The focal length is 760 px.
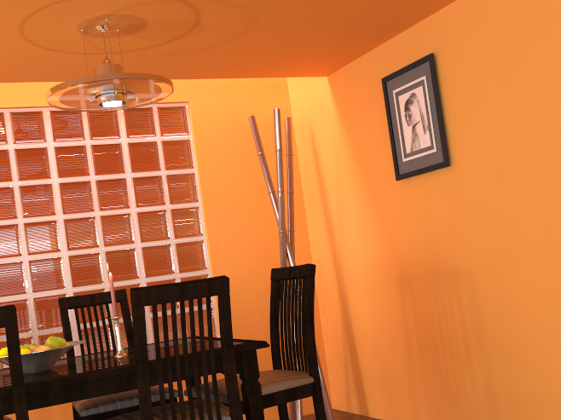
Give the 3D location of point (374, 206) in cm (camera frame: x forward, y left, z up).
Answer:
(354, -44, 2)

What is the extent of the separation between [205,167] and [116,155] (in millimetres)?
460

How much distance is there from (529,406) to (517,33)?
1.33 m

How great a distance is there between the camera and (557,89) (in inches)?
99.0

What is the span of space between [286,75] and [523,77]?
1.33 metres

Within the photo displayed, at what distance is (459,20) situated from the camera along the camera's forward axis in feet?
9.56

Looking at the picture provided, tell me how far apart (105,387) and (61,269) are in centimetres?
148

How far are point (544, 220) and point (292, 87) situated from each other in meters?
1.89

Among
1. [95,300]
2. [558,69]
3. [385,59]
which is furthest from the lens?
[385,59]

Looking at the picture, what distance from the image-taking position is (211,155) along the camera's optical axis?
395cm

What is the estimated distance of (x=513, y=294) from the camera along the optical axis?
2769mm

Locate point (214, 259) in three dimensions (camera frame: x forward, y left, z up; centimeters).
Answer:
(388, 34, -26)

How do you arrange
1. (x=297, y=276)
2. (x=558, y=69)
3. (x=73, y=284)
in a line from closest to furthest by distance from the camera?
(x=558, y=69)
(x=297, y=276)
(x=73, y=284)

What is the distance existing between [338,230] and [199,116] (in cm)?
93

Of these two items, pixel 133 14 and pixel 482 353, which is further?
pixel 482 353

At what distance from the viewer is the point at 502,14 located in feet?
8.89

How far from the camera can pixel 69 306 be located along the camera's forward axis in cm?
306

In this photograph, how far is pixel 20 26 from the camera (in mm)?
2535

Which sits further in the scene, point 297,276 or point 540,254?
point 297,276

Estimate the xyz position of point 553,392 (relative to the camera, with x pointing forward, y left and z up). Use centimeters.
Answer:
(263, -96, -64)

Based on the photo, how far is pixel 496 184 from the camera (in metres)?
2.80

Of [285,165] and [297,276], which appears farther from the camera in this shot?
[285,165]

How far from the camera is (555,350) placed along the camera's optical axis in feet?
8.56
